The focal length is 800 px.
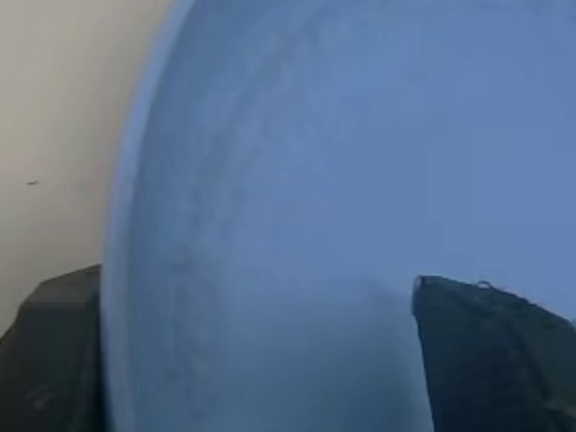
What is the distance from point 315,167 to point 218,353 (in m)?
0.033

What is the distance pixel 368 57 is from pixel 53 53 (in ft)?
0.165

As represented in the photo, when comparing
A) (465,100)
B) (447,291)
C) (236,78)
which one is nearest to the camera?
(447,291)

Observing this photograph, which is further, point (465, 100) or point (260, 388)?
point (465, 100)

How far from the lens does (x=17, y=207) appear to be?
10.4 cm

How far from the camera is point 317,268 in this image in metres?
0.115

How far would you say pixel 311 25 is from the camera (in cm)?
12.8

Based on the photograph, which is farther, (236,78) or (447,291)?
(236,78)

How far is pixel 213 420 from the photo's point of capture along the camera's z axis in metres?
0.101

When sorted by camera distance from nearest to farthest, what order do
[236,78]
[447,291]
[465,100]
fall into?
1. [447,291]
2. [236,78]
3. [465,100]

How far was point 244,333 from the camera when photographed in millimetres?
107

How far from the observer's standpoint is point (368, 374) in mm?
111

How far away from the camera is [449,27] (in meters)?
0.145

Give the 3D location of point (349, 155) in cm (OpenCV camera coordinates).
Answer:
(0.9, -0.9, 12.6)

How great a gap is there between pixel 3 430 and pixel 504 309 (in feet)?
0.168

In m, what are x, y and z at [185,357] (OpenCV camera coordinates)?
(-0.013, 0.018, 0.102)

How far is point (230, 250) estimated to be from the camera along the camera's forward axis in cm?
11.0

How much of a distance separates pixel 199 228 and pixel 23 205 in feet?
0.078

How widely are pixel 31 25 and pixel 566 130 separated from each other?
96mm

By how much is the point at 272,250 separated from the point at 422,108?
0.041 metres

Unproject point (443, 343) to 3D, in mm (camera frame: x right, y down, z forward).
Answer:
(18, 15, 96)

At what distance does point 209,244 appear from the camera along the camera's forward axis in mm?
109

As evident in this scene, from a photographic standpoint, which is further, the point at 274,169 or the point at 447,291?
the point at 274,169
